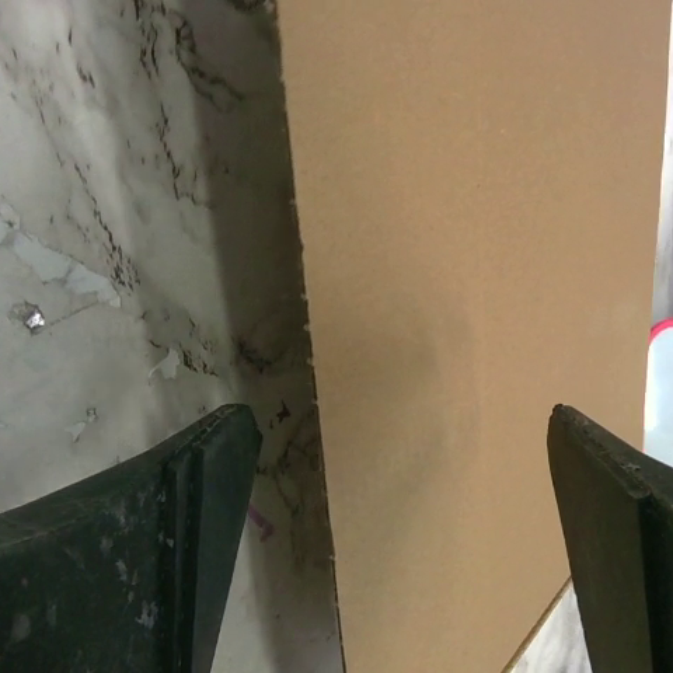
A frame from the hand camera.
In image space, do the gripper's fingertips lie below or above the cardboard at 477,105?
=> below
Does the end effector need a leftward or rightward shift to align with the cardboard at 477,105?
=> right
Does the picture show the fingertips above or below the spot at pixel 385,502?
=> above
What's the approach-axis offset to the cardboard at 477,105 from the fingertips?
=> 7.1 centimeters
